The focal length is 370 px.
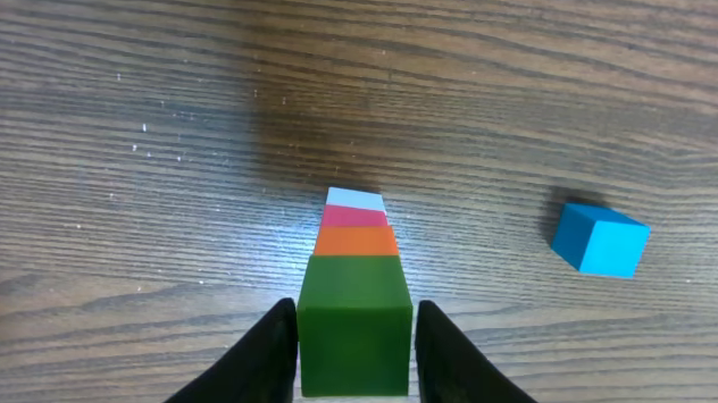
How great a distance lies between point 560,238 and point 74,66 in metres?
0.24

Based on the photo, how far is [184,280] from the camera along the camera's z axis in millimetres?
192

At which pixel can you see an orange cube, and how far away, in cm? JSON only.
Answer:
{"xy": [355, 242], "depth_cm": 11.5}

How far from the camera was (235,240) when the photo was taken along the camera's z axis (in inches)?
7.33

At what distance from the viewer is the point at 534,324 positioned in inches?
8.06

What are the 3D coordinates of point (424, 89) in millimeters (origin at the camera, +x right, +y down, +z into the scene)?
(29, -51, 167)

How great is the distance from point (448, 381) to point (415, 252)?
125 mm

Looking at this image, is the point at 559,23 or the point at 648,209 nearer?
the point at 559,23

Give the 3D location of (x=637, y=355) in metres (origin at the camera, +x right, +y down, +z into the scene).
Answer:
(0.163, 0.090, 0.213)

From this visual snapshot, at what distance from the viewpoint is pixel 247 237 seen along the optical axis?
0.19 meters

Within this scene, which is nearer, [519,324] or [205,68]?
[205,68]

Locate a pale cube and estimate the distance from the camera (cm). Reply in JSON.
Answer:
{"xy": [355, 200], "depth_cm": 16.5}

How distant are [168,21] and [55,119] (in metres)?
0.07

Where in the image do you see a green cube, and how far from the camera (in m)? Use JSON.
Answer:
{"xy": [351, 320], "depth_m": 0.085}

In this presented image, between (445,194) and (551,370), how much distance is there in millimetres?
129

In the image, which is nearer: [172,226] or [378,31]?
[378,31]

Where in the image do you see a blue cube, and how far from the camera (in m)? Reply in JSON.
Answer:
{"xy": [600, 237], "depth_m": 0.163}

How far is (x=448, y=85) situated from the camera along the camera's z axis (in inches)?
6.58

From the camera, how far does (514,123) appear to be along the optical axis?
0.566 ft

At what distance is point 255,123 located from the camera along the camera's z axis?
0.558ft

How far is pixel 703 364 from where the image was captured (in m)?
0.22
